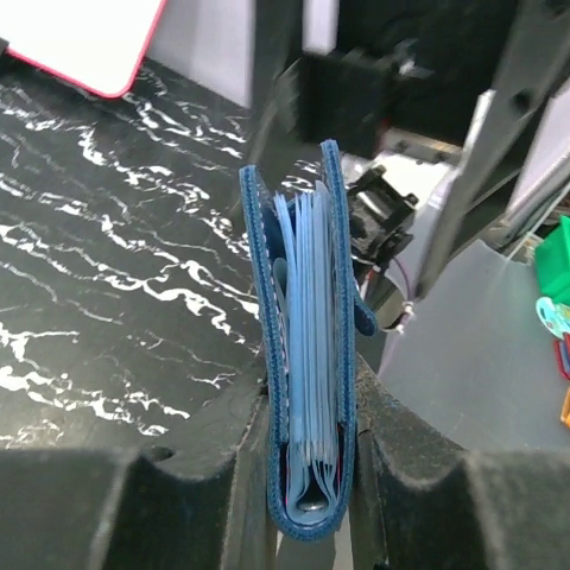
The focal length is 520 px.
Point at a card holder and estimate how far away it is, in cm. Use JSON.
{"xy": [314, 311], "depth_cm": 10.2}
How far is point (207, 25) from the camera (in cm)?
74.2
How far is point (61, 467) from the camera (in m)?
0.032
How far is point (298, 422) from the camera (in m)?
0.101
